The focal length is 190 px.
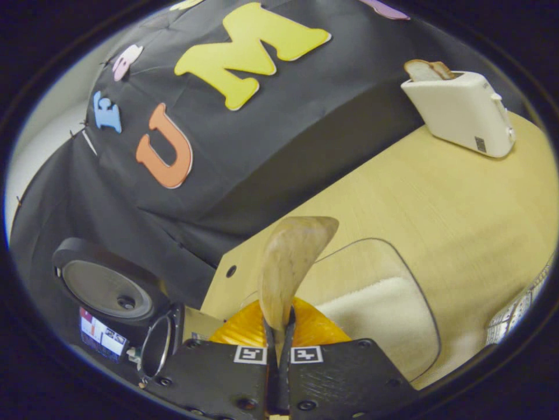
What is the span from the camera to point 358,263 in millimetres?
293

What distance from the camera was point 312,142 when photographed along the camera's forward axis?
466 millimetres

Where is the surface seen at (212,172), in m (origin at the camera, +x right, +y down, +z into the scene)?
(-0.216, -0.143, 0.591)

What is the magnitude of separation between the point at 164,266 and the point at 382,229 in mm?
1008

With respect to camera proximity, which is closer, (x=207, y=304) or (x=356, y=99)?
(x=356, y=99)

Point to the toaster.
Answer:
[460,110]

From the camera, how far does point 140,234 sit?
769 mm

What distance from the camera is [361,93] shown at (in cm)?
34.0

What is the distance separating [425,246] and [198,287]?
1.110 metres

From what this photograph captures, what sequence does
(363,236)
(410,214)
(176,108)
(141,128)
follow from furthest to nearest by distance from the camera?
(141,128) > (176,108) > (363,236) > (410,214)

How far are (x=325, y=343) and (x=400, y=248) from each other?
0.249 m

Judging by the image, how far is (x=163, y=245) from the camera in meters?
0.836

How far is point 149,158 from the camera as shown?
2.033 ft

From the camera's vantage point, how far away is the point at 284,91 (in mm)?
382

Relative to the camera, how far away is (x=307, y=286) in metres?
0.331

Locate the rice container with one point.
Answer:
(372,304)

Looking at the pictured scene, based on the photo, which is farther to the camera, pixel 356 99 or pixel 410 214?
pixel 356 99

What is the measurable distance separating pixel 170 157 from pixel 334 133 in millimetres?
551

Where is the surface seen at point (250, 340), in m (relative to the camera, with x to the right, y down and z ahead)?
(-0.015, 0.074, 0.075)
